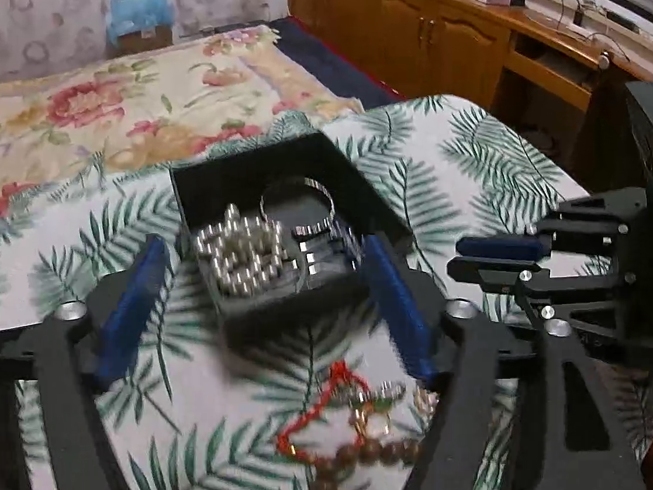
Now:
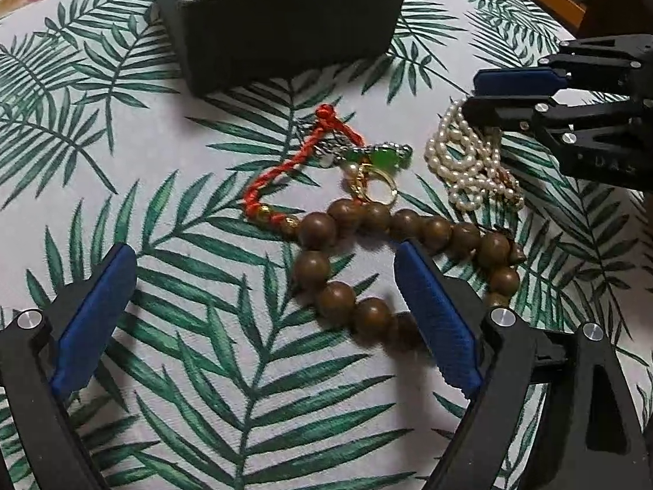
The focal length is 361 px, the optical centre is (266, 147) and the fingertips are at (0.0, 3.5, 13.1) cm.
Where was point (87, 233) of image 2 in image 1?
[163, 461]
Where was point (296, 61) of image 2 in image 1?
[314, 310]
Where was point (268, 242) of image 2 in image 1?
[295, 467]
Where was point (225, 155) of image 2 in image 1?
[261, 403]
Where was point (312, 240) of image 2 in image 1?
[326, 473]
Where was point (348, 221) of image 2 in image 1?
[350, 458]
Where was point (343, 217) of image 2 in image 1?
[347, 457]
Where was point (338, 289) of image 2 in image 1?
out of view
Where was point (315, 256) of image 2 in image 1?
[327, 483]
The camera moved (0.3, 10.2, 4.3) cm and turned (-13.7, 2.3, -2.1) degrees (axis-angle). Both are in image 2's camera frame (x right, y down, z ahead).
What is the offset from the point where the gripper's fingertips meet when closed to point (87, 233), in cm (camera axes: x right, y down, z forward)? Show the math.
In image 1: (163, 461)
Lens distortion: too large to triangulate
Depth by eye ≈ 13.3 cm
Right of the camera ≈ -7.4 cm
Down from the camera ≈ 3.5 cm
Offset = (right, down, depth) - fingertips = (-7.4, 3.5, 13.3) - (0.0, 3.5, 13.1) = (-7.4, 0.0, 0.2) cm
Between the fingers? no
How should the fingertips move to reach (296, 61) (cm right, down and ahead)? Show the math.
In image 1: (314, 310)
Lens distortion: too large to triangulate
Depth by eye ≈ 19.0 cm
Right of the camera ≈ 1.6 cm
Down from the camera ≈ -4.7 cm
Offset = (right, down, depth) - fingertips = (1.6, -4.7, 19.0) - (0.0, 3.5, 13.1) = (1.6, -8.2, 5.9) cm
Between the fingers? no
